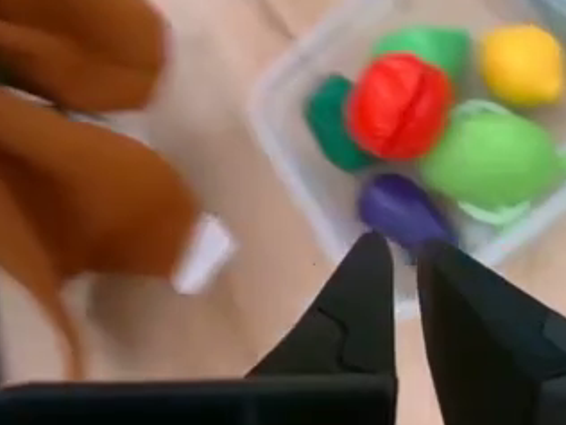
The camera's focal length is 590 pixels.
If this photo were flipped top to bottom, which half would the red tomato @ (402,94) appear in, right or left? -> right
Pulling the red tomato @ (402,94) to centre it in the picture: is the leading edge its right or left side? -> left
